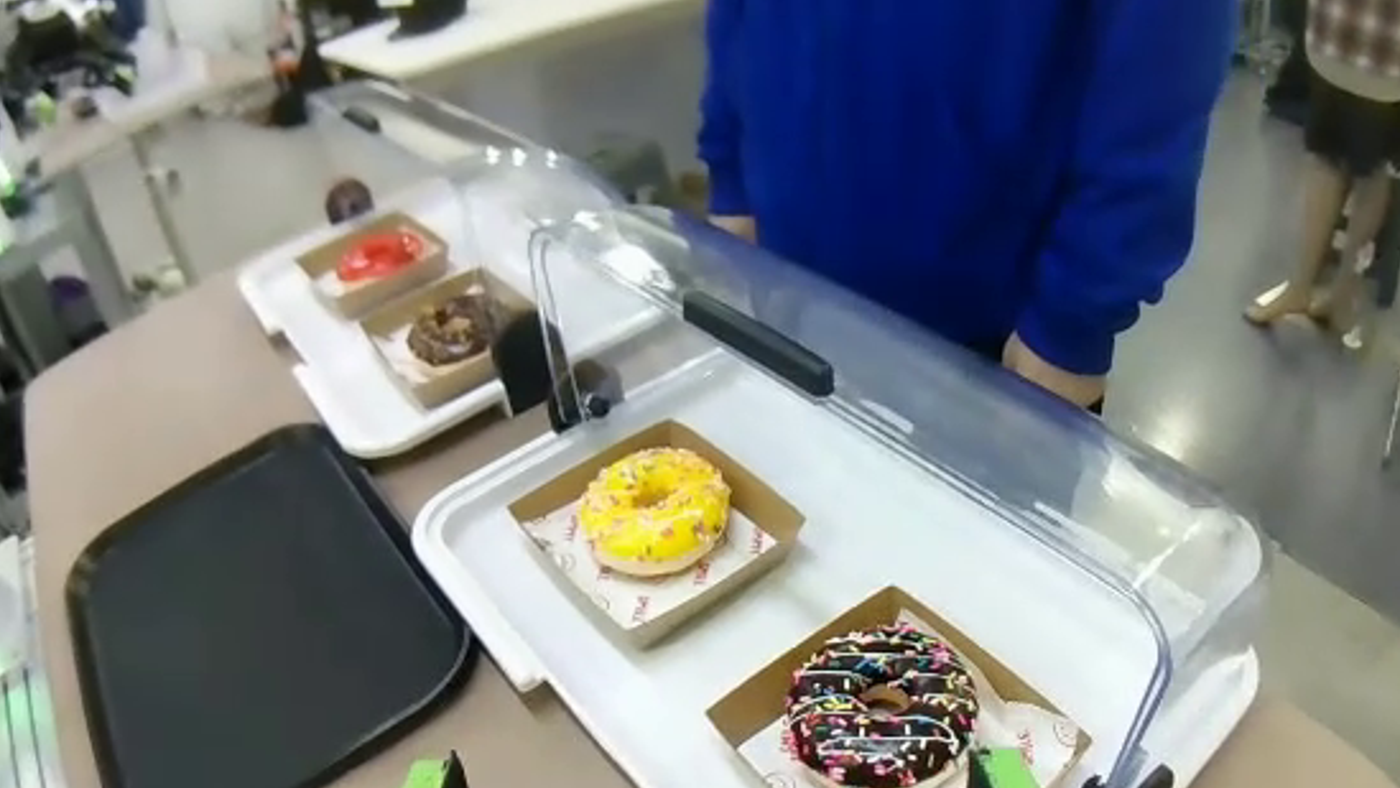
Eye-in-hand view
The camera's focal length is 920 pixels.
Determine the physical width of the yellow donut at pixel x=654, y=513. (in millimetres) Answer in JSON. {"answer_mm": 91}
